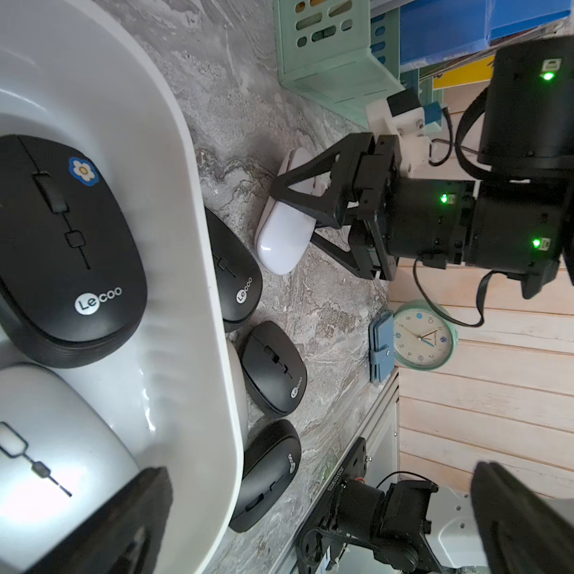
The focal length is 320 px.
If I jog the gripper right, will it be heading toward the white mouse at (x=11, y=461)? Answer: no
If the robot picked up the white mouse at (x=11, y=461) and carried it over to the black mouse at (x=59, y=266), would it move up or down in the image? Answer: up
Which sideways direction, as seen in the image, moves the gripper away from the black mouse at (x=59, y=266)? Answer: right
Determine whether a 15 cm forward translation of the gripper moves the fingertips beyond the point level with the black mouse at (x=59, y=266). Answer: yes
